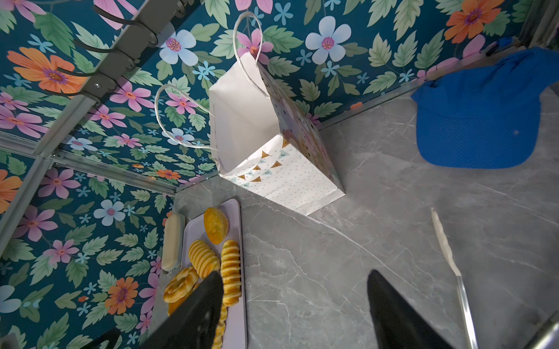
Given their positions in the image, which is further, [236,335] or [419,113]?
[236,335]

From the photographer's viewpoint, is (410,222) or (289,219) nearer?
(410,222)

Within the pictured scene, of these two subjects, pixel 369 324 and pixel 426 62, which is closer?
pixel 369 324

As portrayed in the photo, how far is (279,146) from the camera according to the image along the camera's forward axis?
255 mm

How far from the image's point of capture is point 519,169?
0.312m

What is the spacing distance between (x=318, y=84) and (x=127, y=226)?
843 mm

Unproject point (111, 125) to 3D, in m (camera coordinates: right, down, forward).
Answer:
(-0.504, -0.112, 0.543)

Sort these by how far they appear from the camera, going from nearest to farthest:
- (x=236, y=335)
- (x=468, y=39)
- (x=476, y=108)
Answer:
(x=476, y=108)
(x=468, y=39)
(x=236, y=335)

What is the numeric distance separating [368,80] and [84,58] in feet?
1.931

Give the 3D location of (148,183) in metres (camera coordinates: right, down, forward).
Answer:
(-0.608, 0.059, 0.823)

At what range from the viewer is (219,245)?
604mm

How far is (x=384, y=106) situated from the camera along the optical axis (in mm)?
472

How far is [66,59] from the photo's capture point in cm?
37.7

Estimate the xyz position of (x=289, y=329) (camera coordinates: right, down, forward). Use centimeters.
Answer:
(-0.7, 32.1, 41.6)

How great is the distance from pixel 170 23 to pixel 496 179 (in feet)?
2.002

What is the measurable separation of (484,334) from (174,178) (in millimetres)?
962

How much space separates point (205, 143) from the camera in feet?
2.115

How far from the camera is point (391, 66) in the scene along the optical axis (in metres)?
0.438

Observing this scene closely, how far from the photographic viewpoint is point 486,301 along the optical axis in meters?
0.284

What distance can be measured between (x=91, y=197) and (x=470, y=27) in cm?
114.0

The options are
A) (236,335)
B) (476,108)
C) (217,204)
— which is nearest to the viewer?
(476,108)

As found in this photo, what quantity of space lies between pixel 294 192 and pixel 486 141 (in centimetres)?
32.9

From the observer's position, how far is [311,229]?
466mm
